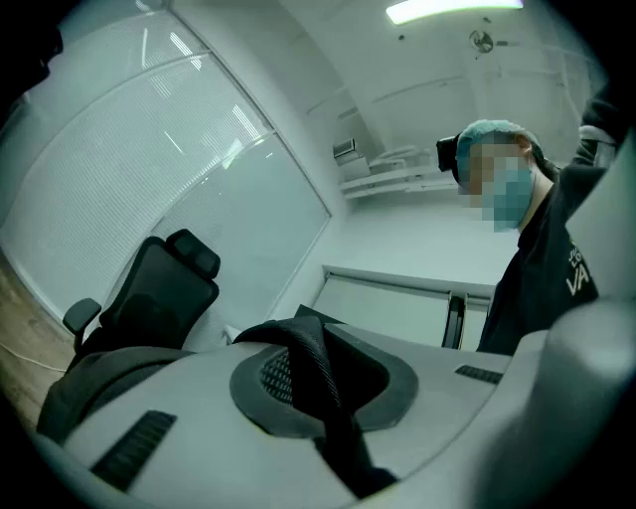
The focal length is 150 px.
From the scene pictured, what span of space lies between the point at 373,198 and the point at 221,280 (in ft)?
7.501

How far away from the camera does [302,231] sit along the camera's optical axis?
1.606m

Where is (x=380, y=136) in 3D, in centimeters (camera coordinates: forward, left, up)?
(180.5, -93.0, 173.1)

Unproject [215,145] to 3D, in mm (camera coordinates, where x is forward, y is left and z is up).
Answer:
(896, 804, 848)

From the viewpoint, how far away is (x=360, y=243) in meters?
1.734

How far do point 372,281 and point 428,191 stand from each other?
58.80 inches

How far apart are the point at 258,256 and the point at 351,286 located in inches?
39.12

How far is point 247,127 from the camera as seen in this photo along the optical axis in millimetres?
1052

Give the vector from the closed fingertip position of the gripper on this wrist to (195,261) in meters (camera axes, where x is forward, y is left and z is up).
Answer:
(0.666, 0.759, -0.001)

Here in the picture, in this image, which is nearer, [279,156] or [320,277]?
[279,156]

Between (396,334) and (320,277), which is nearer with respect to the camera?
(396,334)

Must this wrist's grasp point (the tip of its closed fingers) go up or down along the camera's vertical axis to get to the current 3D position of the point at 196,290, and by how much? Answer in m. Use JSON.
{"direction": "down", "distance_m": 0.179}

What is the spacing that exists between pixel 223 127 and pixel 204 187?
1.841 ft

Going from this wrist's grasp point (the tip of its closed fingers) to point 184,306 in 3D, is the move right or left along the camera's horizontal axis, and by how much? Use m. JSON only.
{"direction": "left", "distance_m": 0.793}

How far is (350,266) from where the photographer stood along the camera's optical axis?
1577mm

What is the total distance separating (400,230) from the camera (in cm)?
153.2

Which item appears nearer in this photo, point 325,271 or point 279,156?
point 279,156

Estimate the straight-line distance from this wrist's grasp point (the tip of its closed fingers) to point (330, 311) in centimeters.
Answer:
151.9

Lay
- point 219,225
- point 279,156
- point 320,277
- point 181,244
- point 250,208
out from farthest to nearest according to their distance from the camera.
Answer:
1. point 320,277
2. point 279,156
3. point 250,208
4. point 219,225
5. point 181,244

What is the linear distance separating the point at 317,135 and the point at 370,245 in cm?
153.1

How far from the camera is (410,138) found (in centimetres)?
161.6

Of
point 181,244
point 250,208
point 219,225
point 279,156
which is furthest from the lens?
point 279,156

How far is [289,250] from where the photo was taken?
150.4 cm

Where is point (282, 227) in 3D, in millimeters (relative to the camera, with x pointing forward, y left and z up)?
(1425, 337, 253)

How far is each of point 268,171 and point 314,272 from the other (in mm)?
1176

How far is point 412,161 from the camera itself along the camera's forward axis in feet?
4.920

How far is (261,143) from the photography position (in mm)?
1174
